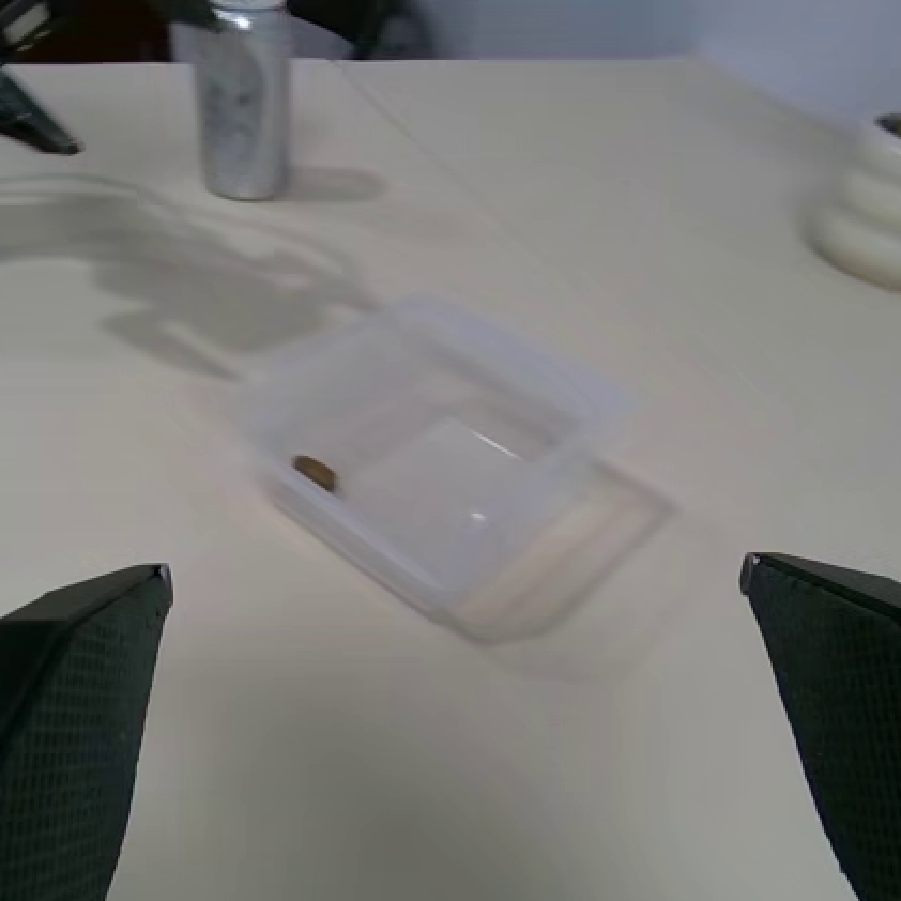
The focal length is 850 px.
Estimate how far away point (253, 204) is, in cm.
49.9
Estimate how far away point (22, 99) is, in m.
0.325
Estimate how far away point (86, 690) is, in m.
0.077
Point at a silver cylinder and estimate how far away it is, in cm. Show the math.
Pixel: (247, 54)
Endpoints: (200, 100), (289, 100)
Apparent size = 289 − 200 = 89 px
True size ≈ 5.0 cm
Depth = focal length × true size / apparent size = 850 × 5.0 / 89 = 47.8 cm
